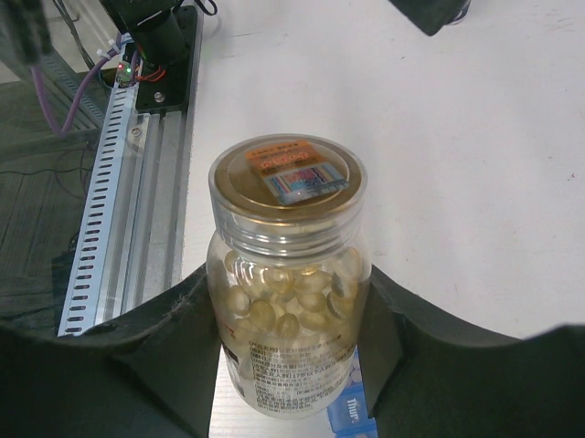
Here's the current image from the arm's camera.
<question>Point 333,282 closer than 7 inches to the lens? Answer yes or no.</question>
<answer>yes</answer>
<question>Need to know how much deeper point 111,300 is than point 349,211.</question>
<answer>Approximately 11.3 inches.</answer>
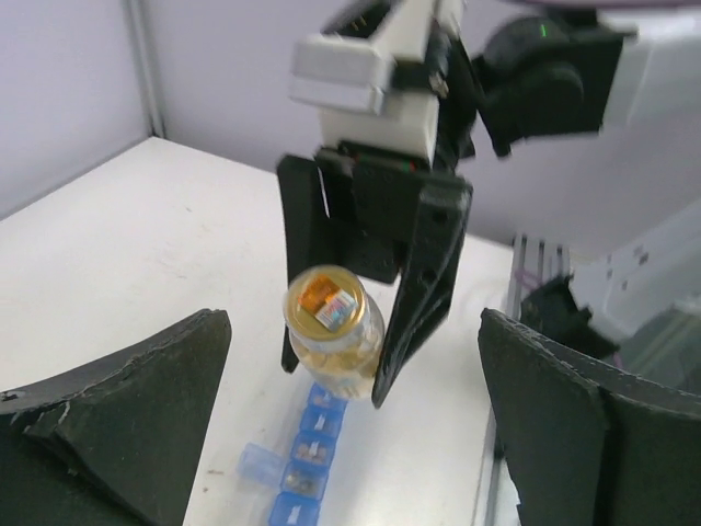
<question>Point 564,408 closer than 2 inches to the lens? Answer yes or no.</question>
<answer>no</answer>
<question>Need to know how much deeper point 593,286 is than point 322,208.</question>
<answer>Approximately 6.0 inches.</answer>
